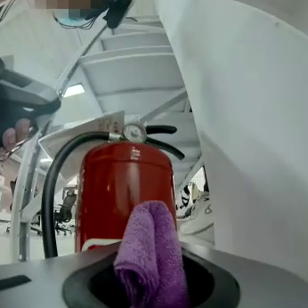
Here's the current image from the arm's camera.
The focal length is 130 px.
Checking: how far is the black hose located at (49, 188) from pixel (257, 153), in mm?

203

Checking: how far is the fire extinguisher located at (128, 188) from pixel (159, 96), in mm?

803

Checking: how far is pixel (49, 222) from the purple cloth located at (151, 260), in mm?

112

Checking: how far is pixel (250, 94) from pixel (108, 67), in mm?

721

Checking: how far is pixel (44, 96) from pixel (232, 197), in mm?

241

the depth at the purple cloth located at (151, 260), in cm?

6.0

